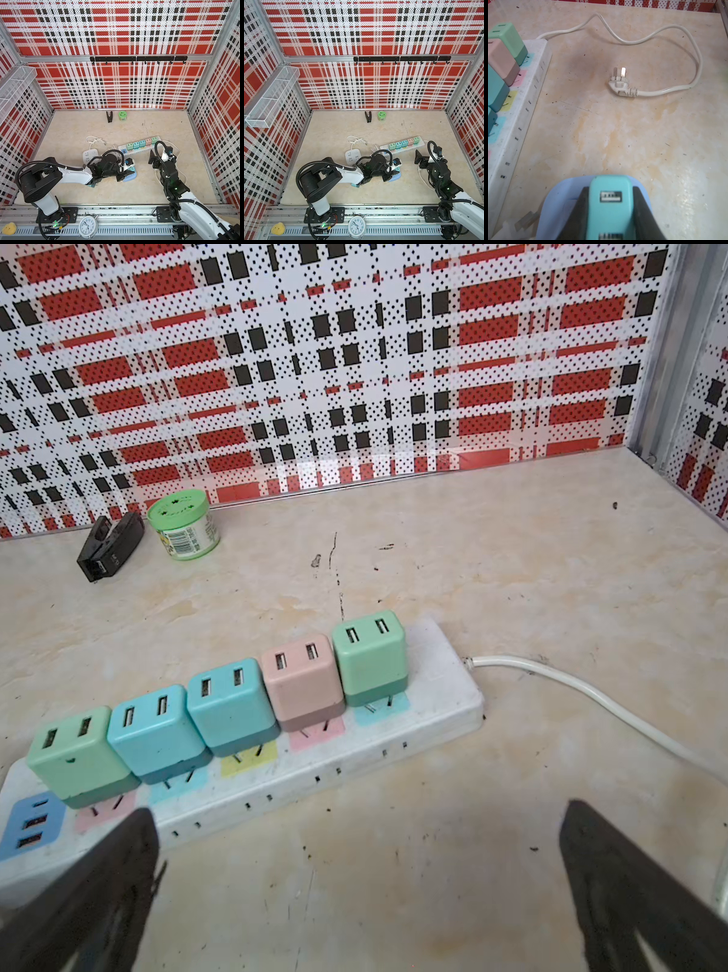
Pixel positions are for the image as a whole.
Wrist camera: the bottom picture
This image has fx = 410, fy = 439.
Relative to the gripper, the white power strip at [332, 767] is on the left.
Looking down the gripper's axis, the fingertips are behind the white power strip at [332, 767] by 10.8 cm.
